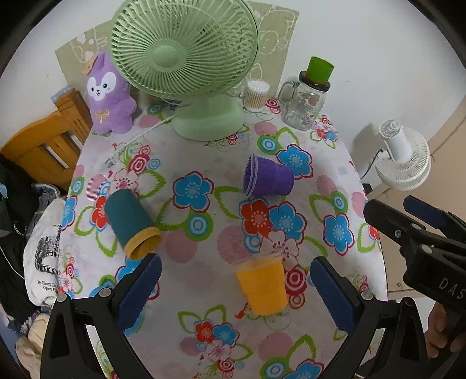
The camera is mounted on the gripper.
[request] Subtracting the camera distance of the green desk fan from that of the purple cup, is the result positive or negative?
[reply] positive
[request] Packing a shelf left to right in the order shown in the photo, does the green desk fan go in after or before the purple cup?
[reply] before
[request] Assuming the lens faces north, is the green desk fan east or west of the purple plush toy?
[reply] east
[request] Towing the green desk fan and the purple plush toy away from the lens together, is the purple plush toy the trailing one?
[reply] no
[request] To remove the purple plush toy from the shot by discarding one half, left or right, which half goes?
[reply] left
